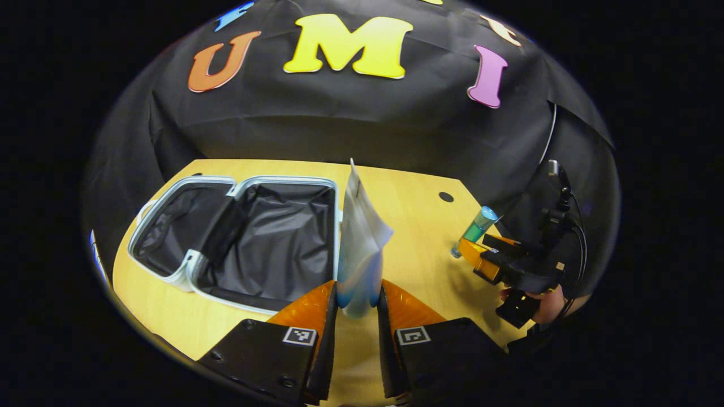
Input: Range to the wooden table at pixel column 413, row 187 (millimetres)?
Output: 551
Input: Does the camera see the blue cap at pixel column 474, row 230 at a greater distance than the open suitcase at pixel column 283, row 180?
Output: No.
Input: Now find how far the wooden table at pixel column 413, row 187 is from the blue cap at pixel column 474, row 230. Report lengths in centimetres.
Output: 28.7
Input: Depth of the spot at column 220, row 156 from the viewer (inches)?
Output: 19.1
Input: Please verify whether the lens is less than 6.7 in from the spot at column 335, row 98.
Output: No.
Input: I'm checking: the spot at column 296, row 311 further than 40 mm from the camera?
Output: Yes.
